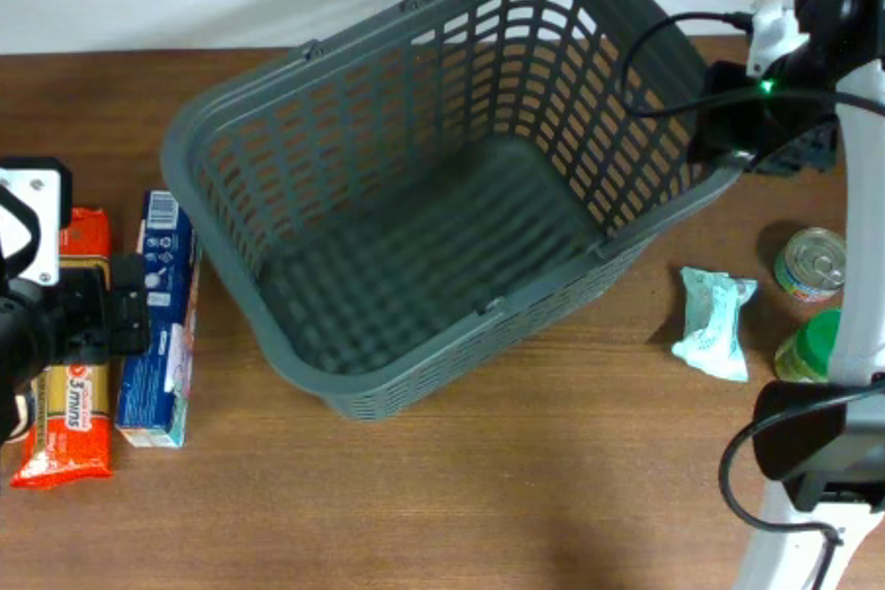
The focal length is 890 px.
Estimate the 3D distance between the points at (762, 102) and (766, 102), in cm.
0.4
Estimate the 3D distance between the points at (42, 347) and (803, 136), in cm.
52.1
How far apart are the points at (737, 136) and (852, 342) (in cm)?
21.1
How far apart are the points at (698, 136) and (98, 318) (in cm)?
44.3
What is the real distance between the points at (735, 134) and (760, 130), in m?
0.021
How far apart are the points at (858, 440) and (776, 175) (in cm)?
27.1
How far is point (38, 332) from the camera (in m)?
0.513
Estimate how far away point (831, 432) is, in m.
0.487
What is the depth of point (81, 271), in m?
0.553
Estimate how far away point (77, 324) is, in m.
0.564
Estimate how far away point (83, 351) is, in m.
0.570
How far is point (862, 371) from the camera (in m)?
0.485
